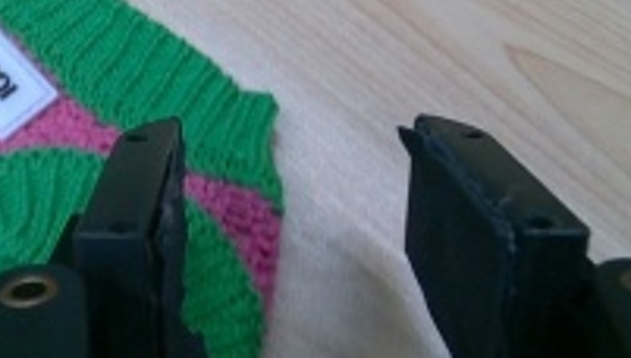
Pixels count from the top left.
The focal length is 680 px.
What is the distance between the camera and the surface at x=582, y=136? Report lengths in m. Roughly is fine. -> I'd say 0.14 m.
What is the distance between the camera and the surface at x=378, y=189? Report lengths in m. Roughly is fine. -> I'd say 0.13 m.
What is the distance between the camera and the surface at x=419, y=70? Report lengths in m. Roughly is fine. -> I'd say 0.14 m.
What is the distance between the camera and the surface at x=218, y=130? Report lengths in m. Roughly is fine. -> I'd say 0.13 m.
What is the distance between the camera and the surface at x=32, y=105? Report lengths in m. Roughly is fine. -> I'd say 0.13 m.
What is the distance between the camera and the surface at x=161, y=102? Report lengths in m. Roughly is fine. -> I'd say 0.13 m.
